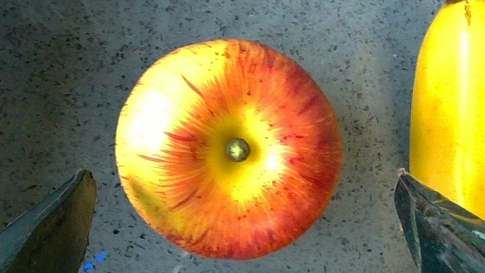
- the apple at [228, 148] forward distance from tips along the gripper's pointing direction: 8 mm.
